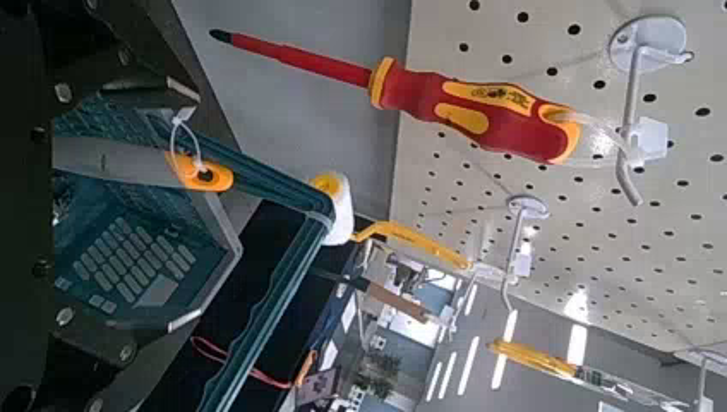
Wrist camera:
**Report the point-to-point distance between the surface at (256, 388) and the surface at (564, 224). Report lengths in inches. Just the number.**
56.4

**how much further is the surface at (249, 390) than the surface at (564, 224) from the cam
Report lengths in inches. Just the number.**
43.2

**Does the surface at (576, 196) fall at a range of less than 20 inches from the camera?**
yes

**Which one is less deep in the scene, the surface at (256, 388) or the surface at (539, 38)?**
surface at (539, 38)

